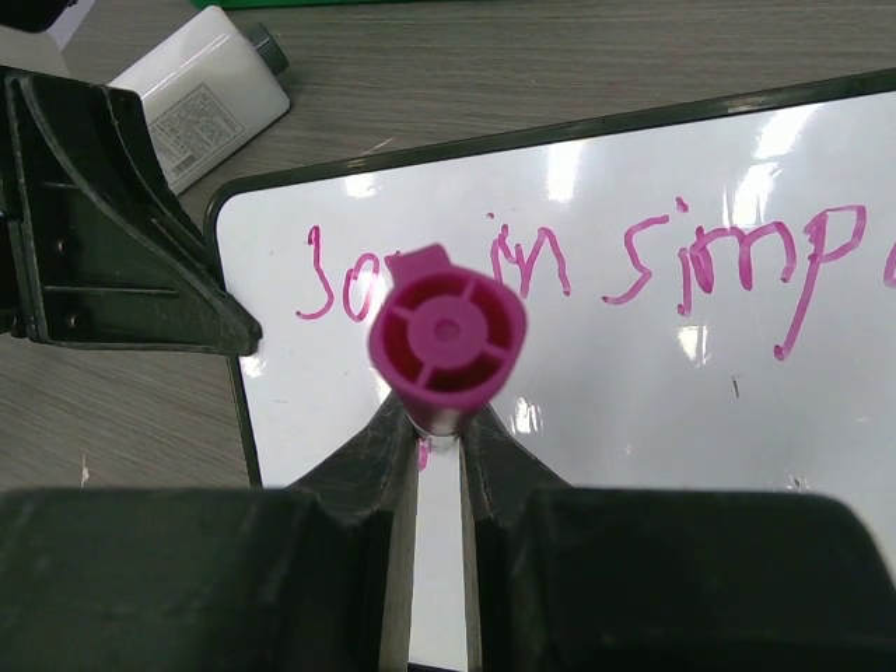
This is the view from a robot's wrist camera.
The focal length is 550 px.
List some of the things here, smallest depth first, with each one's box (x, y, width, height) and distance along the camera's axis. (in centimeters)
- whiteboard: [211, 71, 685, 598], 16.3 cm
- white plastic bottle: [111, 6, 179, 187], 37.4 cm

